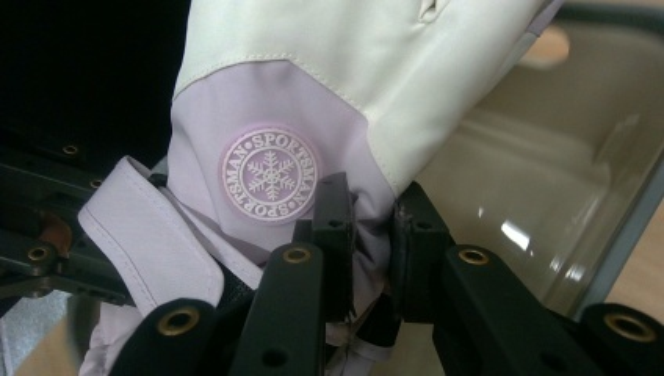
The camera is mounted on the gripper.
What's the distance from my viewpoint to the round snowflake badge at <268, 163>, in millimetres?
~95 mm
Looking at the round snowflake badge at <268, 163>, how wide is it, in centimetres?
~2.6 cm
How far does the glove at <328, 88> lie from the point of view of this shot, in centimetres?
~9.3 cm
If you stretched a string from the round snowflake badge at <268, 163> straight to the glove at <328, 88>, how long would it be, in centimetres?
~2.6 cm
